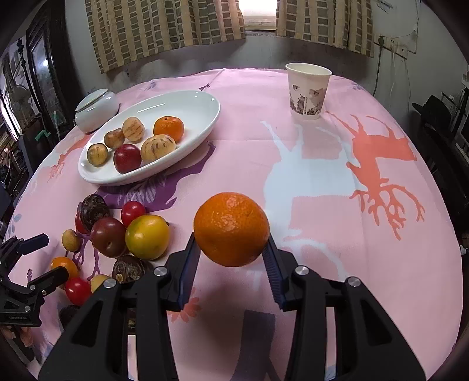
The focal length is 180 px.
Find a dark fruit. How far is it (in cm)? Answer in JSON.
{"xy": [108, 232], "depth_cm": 13.1}
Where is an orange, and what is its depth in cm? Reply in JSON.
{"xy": [232, 229], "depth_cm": 9.3}
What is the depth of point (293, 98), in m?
0.244
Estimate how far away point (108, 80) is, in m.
0.864
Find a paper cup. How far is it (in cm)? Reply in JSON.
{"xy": [308, 81], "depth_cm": 20.0}
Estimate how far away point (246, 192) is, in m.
0.183
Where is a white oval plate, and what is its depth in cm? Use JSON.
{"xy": [198, 109], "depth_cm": 28.9}
